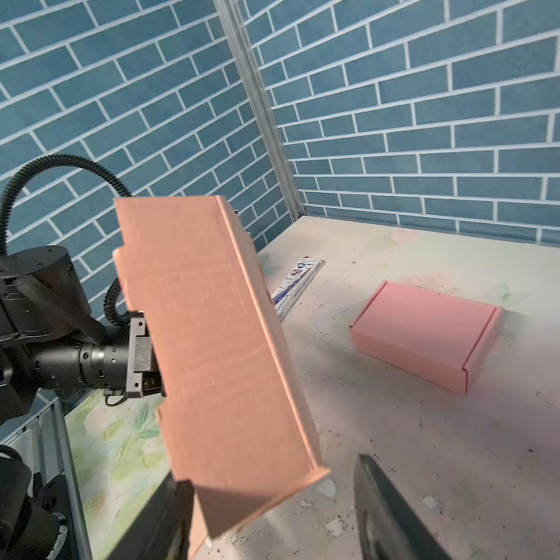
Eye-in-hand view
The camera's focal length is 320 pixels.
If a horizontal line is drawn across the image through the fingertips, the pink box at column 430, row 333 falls above it.
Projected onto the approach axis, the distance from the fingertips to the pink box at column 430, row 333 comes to 265mm.
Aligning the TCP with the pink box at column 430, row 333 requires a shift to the right.
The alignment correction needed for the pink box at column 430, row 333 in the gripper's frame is 204mm right and 130mm down.
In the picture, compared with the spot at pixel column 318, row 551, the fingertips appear higher.
